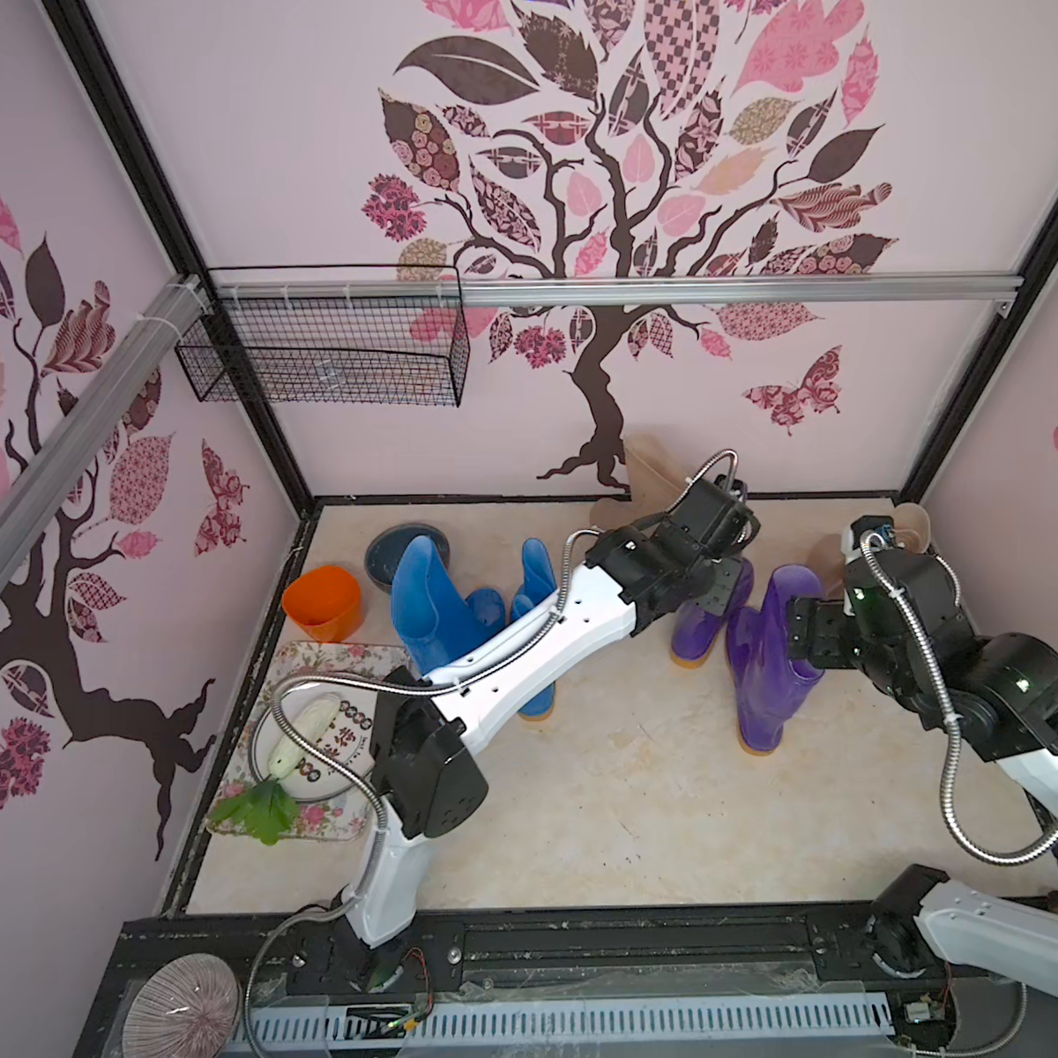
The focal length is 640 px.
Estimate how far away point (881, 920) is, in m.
0.671
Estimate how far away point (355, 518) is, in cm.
120.9
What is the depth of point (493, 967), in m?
0.738
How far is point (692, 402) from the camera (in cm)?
113.3
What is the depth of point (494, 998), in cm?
72.5
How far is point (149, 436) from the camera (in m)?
0.832
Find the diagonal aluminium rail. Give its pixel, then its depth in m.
(115, 392), 0.725 m
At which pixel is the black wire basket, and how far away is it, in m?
(376, 353), 0.815 m
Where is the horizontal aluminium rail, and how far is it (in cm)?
(288, 293), 92.5 cm
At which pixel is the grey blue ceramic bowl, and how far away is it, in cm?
(380, 552), 107.7 cm
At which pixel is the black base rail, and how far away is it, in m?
(771, 947), 0.768 m
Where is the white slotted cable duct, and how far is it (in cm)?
(273, 1031), 70.8 cm
